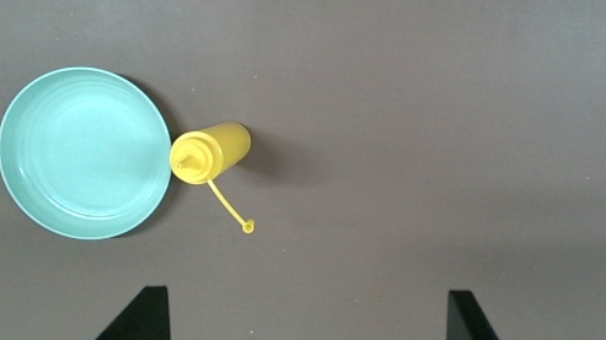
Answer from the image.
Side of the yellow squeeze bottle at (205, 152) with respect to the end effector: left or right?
left

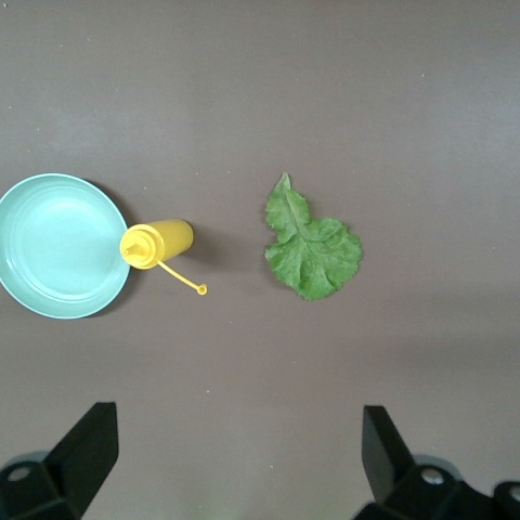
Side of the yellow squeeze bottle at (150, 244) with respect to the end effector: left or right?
left

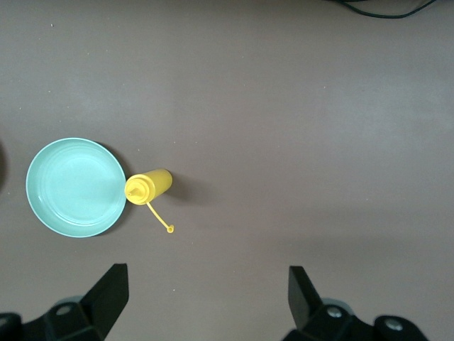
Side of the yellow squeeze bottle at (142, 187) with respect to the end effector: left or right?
left

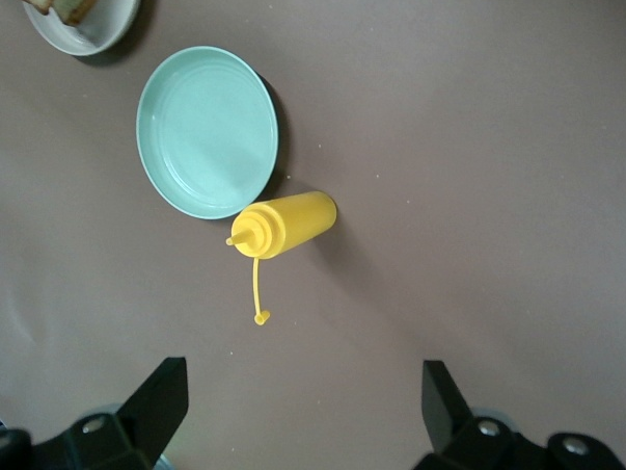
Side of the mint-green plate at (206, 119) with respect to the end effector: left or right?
left

